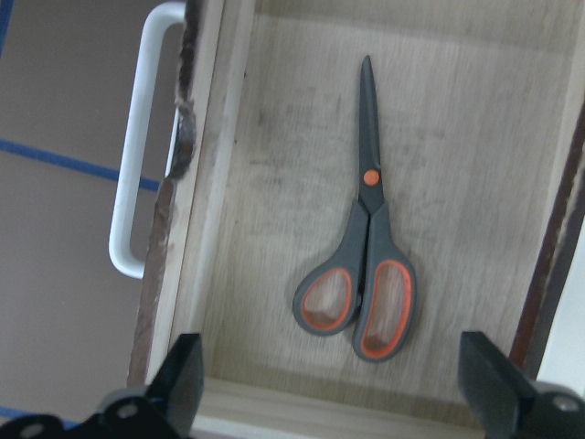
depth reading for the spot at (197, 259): 0.245 m
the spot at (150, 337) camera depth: 0.212 m
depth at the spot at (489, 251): 0.262 m
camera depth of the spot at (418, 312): 0.265 m
